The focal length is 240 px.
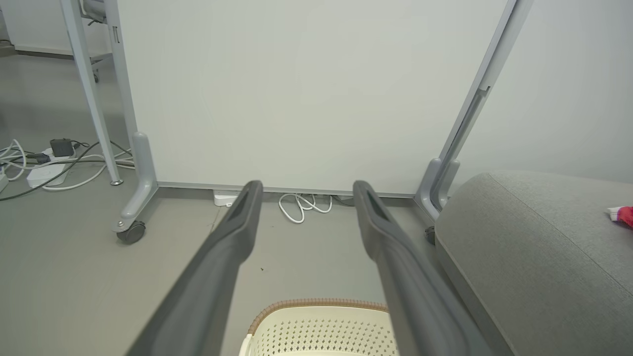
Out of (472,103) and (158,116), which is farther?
(472,103)

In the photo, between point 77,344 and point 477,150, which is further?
point 477,150

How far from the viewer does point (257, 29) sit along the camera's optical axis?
0.583 meters

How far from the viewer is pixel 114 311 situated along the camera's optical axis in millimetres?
493

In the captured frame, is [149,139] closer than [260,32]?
No

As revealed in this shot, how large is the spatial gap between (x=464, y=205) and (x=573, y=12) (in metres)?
0.660

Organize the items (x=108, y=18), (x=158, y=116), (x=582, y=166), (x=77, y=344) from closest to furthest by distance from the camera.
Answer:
1. (x=77, y=344)
2. (x=108, y=18)
3. (x=158, y=116)
4. (x=582, y=166)

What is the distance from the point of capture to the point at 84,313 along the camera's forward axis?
476mm

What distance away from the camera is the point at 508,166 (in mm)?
913

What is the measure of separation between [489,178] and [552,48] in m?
0.501

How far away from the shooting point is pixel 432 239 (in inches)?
32.19

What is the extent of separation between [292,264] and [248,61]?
1.830 feet

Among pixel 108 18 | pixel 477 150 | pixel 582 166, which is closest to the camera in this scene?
pixel 108 18

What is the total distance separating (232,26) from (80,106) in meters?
1.382

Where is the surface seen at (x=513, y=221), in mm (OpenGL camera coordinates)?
(392, -102, -471)

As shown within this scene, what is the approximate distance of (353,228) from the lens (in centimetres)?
83.1

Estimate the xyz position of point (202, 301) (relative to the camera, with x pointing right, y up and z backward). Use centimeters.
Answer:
(-2.9, -3.3, -5.9)

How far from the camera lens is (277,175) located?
31.91 inches

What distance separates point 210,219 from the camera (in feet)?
2.506

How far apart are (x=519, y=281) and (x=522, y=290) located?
0.61 inches

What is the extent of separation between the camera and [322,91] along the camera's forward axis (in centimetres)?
68.3

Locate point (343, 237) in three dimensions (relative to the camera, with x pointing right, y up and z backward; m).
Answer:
(0.085, -0.216, -0.787)

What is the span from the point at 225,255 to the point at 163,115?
73.5 centimetres
